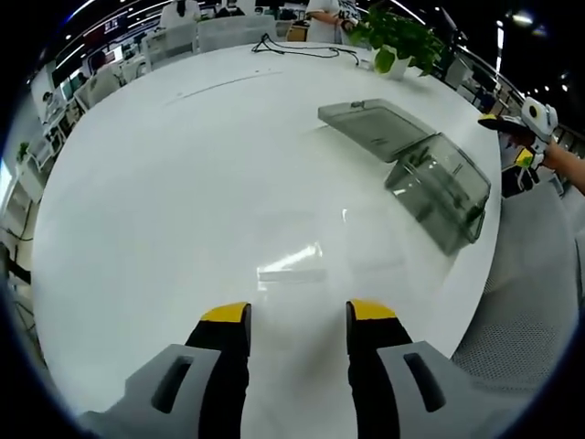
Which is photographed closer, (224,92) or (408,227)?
(408,227)

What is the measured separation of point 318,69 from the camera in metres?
0.411

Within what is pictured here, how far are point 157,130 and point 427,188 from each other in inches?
15.79

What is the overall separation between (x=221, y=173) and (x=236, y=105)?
0.156 m

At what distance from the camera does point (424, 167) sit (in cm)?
22.6

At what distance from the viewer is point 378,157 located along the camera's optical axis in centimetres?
17.8

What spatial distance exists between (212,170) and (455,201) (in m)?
0.313

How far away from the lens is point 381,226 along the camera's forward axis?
16.9 cm

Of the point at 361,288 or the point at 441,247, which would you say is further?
the point at 441,247

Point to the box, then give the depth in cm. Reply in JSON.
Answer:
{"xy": [439, 187], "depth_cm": 20.9}

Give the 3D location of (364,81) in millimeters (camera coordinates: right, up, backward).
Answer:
(182, 368, -401)

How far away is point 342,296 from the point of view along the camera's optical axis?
0.440ft

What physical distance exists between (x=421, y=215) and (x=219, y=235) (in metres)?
0.204

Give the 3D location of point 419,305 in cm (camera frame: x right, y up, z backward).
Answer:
(10.8, -7.7, -13.1)

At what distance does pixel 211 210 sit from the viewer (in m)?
0.161

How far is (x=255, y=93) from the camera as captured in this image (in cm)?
29.0

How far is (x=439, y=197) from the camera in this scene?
0.655 feet
